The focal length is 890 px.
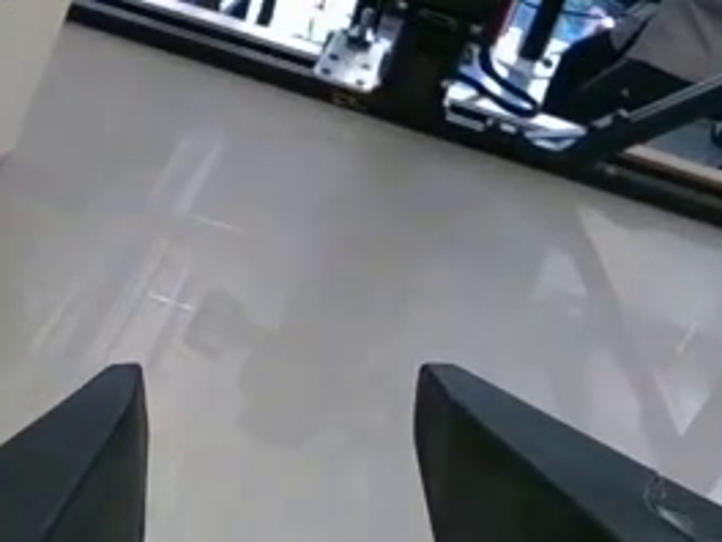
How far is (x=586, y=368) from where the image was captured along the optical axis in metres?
0.51

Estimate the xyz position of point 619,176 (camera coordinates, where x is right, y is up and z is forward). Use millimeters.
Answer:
(210, 79, 785)

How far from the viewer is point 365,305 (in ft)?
1.58

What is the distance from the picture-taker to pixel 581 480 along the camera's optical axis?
0.258 feet

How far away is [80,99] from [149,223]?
0.18m

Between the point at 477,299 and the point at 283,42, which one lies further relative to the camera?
the point at 283,42

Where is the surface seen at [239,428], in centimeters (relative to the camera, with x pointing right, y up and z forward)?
(-4.9, -6.2, 35.0)

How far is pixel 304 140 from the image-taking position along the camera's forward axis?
682 mm

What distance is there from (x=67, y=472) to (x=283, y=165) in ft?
1.82

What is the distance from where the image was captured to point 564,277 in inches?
24.00

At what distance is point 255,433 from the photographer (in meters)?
0.35

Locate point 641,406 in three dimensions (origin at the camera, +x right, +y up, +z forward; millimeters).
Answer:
(141, -70, 491)

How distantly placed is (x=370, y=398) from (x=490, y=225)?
0.27 meters

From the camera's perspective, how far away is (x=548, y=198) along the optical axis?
2.460ft

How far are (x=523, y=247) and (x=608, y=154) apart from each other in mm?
184

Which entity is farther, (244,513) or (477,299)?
(477,299)

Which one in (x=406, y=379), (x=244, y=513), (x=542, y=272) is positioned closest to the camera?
(x=244, y=513)

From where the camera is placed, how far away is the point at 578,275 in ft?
2.04

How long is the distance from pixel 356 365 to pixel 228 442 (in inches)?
3.95

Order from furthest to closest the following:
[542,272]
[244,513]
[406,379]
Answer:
[542,272] > [406,379] > [244,513]

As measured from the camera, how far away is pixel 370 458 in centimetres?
36.6

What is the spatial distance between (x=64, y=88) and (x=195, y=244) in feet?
0.72

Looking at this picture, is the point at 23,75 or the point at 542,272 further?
the point at 542,272
